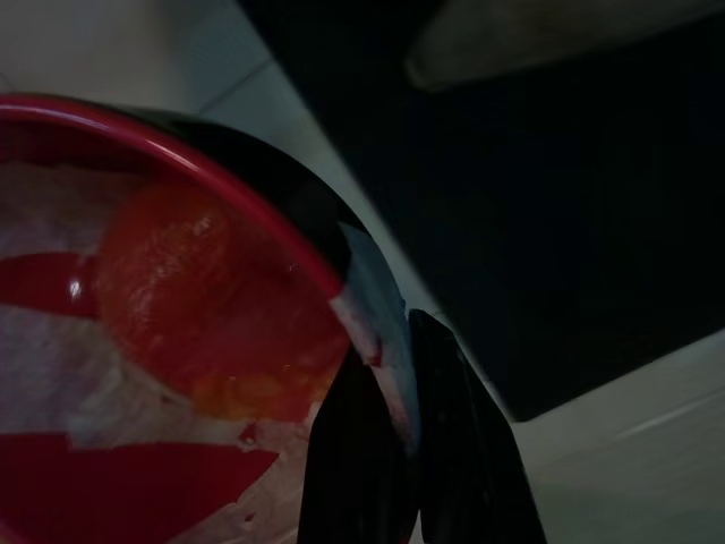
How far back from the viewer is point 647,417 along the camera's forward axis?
2.900ft

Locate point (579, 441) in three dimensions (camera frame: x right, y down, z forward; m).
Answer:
(0.435, 0.339, 0.901)

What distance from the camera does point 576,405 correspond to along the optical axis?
34.43 inches

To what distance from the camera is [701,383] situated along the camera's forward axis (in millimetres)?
859

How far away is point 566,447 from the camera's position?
0.907 meters

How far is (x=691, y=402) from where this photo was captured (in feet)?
2.860

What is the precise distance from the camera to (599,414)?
0.882 m

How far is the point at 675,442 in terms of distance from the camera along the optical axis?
89.8 centimetres

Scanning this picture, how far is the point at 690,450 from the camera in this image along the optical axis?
2.962ft

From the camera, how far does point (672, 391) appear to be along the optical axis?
86.1 cm
